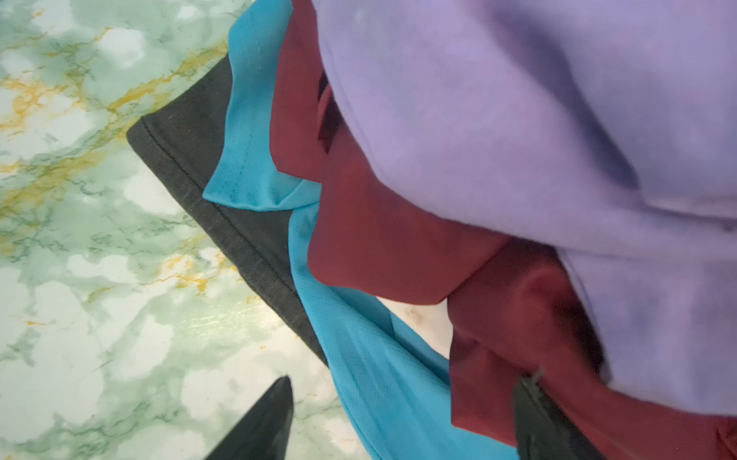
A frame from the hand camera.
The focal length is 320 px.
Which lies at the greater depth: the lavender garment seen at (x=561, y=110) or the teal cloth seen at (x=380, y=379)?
It would be the teal cloth.

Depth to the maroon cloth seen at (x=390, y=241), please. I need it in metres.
Somewhere near 0.106 metres.

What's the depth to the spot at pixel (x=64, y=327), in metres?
About 0.212 metres.

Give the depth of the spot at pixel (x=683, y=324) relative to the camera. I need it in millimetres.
That's 71 millimetres.

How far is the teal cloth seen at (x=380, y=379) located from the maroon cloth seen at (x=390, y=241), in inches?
About 3.9 inches, straight-line.

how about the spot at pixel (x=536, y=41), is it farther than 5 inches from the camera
No.

